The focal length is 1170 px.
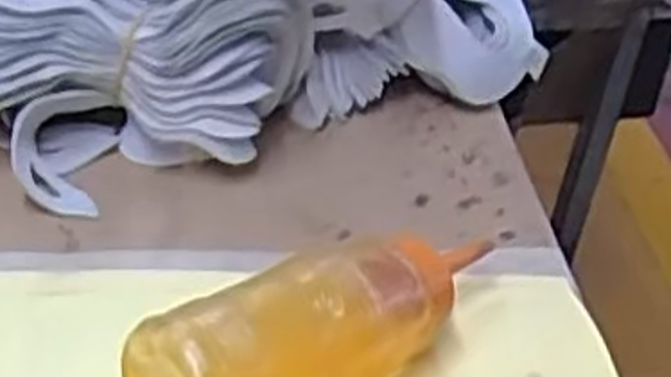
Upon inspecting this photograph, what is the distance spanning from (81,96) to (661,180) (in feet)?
4.811

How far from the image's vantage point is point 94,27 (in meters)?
0.462

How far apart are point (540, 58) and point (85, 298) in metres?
0.249

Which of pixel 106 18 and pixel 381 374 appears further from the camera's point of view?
pixel 106 18

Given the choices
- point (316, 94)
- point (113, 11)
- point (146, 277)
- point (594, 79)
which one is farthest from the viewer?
point (594, 79)

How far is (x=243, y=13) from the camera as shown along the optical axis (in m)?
0.453

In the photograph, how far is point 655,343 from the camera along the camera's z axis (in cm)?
155.6

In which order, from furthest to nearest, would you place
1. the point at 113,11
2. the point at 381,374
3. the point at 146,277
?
the point at 113,11 → the point at 146,277 → the point at 381,374

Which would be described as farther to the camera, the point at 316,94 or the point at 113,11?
the point at 316,94

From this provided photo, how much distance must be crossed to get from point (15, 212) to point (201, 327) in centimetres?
13.5

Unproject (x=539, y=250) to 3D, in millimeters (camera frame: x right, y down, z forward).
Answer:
(77, 24, 466)

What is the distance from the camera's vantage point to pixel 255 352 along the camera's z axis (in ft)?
1.141

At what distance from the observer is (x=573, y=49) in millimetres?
1235

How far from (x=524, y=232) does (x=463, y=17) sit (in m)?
0.112

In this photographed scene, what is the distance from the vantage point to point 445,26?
52.9cm

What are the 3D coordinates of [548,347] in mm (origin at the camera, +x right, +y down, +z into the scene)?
(74, 56, 425)

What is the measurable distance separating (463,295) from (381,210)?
2.20 inches

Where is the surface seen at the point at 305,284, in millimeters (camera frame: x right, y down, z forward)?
(-9, 30, 371)

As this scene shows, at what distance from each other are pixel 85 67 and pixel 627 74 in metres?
0.914

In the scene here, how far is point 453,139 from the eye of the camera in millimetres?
519

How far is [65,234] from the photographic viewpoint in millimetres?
442

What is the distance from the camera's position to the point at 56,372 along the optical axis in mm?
381

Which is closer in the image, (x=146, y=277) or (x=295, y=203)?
(x=146, y=277)
